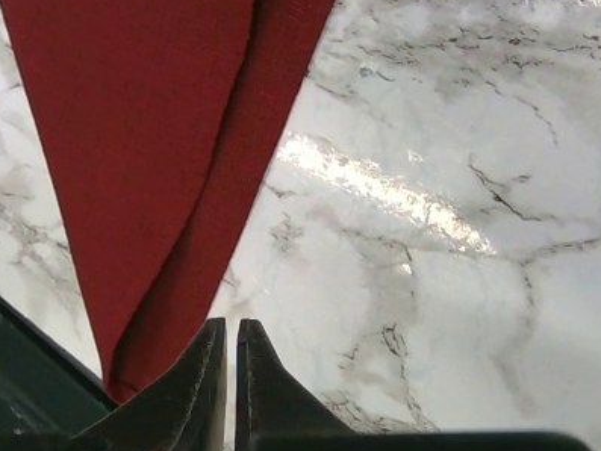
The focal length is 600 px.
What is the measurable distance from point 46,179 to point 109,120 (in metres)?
0.069

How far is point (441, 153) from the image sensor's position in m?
0.210

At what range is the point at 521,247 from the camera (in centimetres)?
20.2

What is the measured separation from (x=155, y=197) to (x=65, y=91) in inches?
3.16

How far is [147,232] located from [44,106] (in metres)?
0.097

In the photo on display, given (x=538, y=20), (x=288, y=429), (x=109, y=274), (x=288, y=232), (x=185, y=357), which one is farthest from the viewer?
(x=109, y=274)

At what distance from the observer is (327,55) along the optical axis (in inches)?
8.88

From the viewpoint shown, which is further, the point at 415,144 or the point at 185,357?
the point at 415,144

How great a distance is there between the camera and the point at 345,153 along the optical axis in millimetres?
229

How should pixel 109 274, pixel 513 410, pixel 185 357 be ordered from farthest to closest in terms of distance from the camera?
pixel 109 274 → pixel 513 410 → pixel 185 357

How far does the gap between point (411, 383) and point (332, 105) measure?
0.112 metres

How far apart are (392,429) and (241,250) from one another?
9.9 cm

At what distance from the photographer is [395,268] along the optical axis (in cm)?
22.7

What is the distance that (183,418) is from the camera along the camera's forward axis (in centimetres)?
8.4

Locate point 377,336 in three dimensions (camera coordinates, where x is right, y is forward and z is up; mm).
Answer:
(30, 237, -44)

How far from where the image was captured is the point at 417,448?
3.3 cm

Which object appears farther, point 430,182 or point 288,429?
point 430,182

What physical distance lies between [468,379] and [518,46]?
0.379ft

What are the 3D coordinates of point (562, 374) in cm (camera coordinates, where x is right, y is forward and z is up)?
(8.7, 20.2, -5.0)

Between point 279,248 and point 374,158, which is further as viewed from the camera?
point 279,248

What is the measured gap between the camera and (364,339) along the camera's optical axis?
0.241 metres

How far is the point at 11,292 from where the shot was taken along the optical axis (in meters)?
0.375

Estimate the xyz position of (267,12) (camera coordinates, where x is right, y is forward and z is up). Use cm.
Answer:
(-1.3, 23.4, 8.2)
